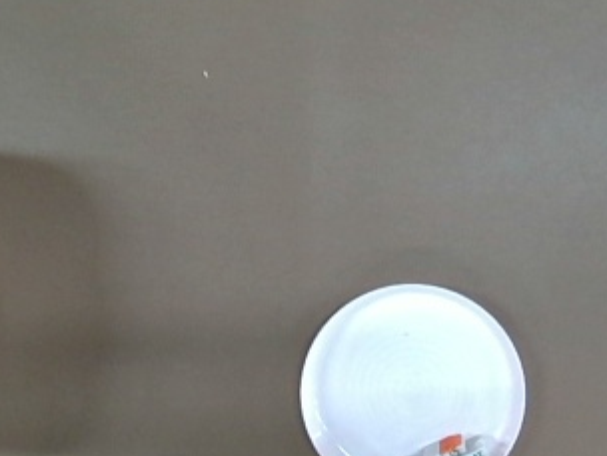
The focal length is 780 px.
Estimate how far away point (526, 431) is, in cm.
65.0
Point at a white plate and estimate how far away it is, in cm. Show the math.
Position in the image: (412, 365)
Edges: (300, 394), (524, 394)
Size in pixels = 524 - 300 = 224 px
Actual size ~ 18.4 cm
Depth = focal length * actual size / size in pixels = 780 * 18.4 / 224 = 64.1 cm
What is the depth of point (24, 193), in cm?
64.4
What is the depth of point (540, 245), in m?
0.63
